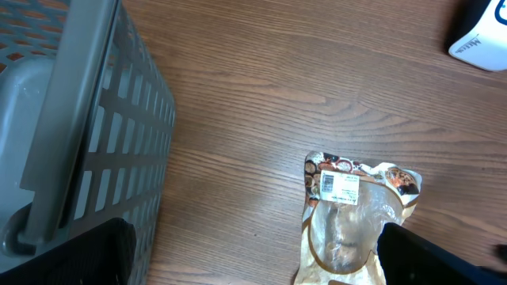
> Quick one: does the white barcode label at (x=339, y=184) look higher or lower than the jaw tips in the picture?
Higher.
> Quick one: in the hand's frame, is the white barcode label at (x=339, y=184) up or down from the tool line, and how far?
Down 12.5 cm.
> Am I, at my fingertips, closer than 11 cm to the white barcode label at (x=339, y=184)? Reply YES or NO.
NO.
